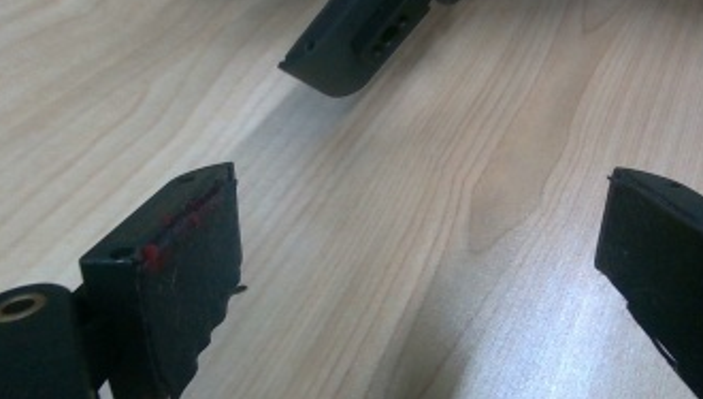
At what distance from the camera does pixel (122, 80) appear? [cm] Approximately 17.5 centimetres
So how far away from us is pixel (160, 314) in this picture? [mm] Approximately 71 millimetres
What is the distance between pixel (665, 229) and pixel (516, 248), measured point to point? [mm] Approximately 75 millimetres
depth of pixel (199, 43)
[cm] Approximately 18.5 centimetres
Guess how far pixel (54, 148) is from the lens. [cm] Approximately 16.0 centimetres
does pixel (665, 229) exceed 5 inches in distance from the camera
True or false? False
